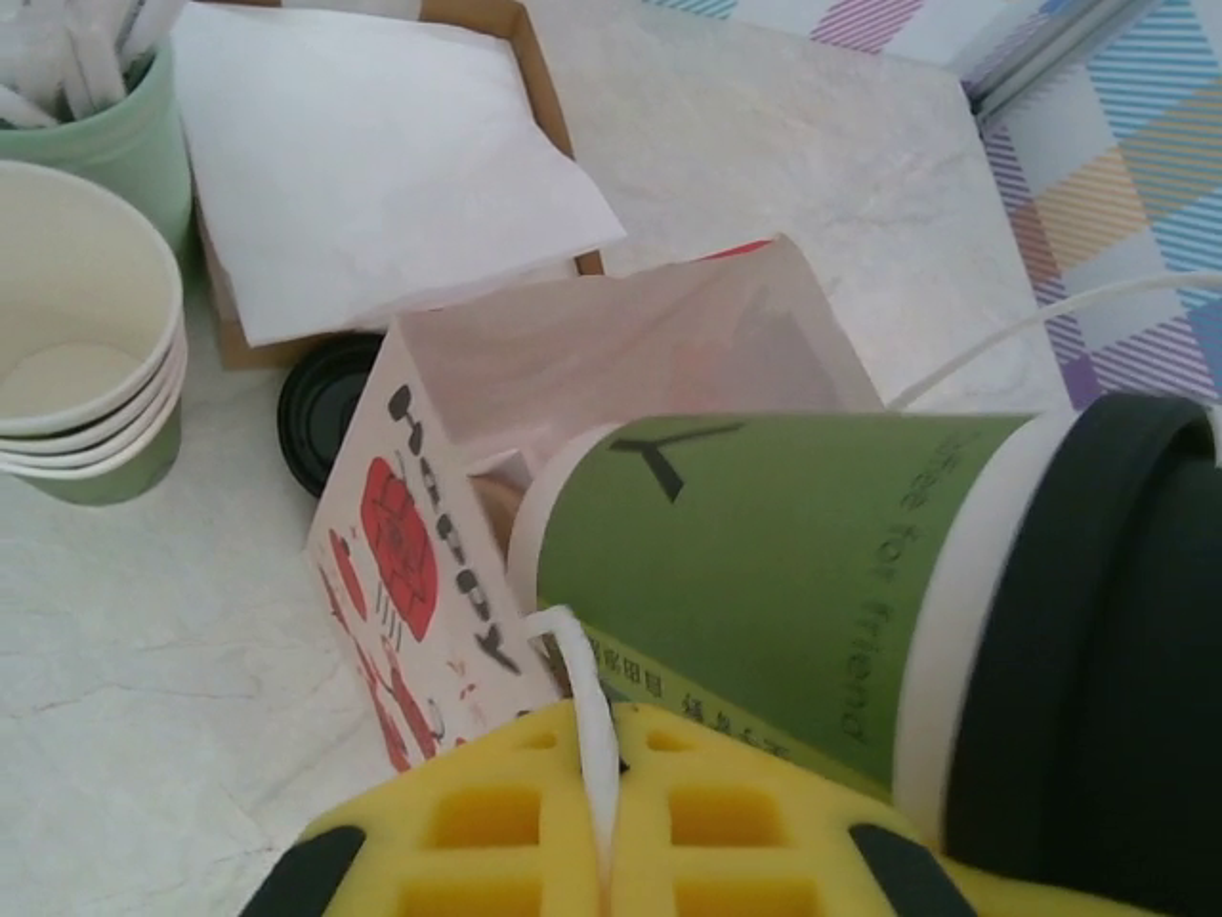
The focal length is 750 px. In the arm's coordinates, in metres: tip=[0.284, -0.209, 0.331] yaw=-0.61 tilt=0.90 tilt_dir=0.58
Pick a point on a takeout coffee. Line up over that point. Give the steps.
Takeout coffee: at (948, 612)
Going straight down, the gripper lands at: (327, 748)
Gap right in the image ≈ 0.028 m
Gap up in the image ≈ 0.014 m
Image right, in the arm's axes = (cos(yaw), sin(yaw)) = (cos(-0.61), sin(-0.61)) = (0.820, -0.573)
Image up, in the arm's axes = (-sin(yaw), cos(yaw)) = (0.573, 0.820)
Move = gap right × image right + gap up × image up = 0.028 × (0.820, -0.573) + 0.014 × (0.573, 0.820) = (0.031, -0.005) m
New position = tip + move = (0.284, -0.209) + (0.031, -0.005) = (0.315, -0.214) m
Distance to move = √(0.031² + (-0.005)²) = 0.031 m
Lined up before moving (within 0.02 m)? 0.031 ≥ 0.02, so no
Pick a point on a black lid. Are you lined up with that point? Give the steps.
Black lid: at (1062, 568)
Going straight down, the gripper lands at: (327, 748)
Gap right in the image ≈ 0.035 m
Gap up in the image ≈ 0.017 m
Image right, in the arm's axes = (cos(yaw), sin(yaw)) = (cos(-0.61), sin(-0.61)) = (0.820, -0.573)
Image up, in the arm's axes = (-sin(yaw), cos(yaw)) = (0.573, 0.820)
Move = gap right × image right + gap up × image up = 0.035 × (0.820, -0.573) + 0.017 × (0.573, 0.820) = (0.038, -0.006) m
New position = tip + move = (0.284, -0.209) + (0.038, -0.006) = (0.322, -0.215) m
Distance to move = √(0.038² + (-0.006)²) = 0.038 m
Lined up (within 0.02 m)? 0.038 ≥ 0.02, so no
